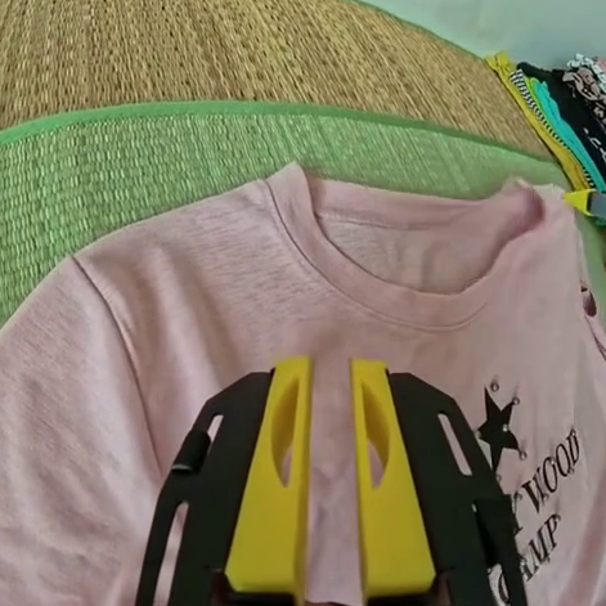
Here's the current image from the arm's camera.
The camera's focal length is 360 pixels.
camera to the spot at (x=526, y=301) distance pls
29.5 cm.

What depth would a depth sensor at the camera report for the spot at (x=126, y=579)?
10.7 cm.

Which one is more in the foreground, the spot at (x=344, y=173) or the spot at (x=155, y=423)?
The spot at (x=155, y=423).

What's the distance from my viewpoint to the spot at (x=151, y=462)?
13.0 cm.

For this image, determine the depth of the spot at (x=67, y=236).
15.2 cm.

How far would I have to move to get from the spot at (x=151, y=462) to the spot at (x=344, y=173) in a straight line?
21.1 cm.

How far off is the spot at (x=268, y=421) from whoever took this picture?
9.2 cm.

